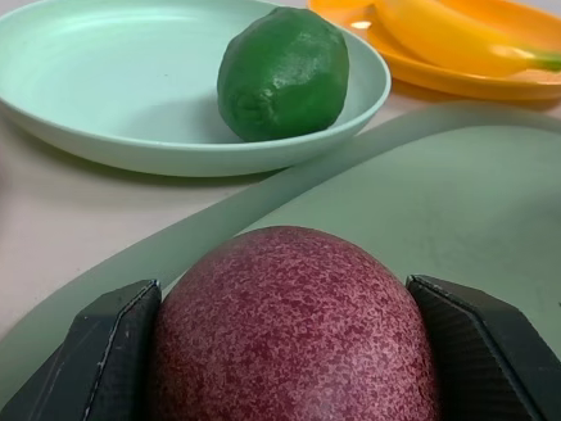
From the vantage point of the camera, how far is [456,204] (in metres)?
0.21

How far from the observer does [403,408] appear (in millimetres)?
67

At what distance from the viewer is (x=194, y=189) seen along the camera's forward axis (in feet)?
0.64

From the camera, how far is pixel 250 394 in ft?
0.21

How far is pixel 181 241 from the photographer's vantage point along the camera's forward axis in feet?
0.55

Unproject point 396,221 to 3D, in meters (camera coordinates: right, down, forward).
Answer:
(0.043, 0.004, 0.193)

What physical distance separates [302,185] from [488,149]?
0.338ft

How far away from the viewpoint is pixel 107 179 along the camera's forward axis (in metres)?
0.19

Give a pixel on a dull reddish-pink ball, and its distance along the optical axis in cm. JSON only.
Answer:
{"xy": [290, 390], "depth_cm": 6.5}

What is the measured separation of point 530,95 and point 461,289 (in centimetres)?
23.5

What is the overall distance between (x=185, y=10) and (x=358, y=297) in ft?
0.97

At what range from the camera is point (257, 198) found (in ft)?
0.63

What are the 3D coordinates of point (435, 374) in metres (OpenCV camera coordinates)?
(0.025, 0.026, 0.081)

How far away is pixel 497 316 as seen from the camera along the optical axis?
79 millimetres

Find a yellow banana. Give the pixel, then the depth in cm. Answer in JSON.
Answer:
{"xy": [444, 31], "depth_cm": 32.2}

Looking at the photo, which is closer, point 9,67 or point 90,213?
point 90,213

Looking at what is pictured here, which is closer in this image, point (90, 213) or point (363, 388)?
point (363, 388)

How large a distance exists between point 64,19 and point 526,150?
25.3cm
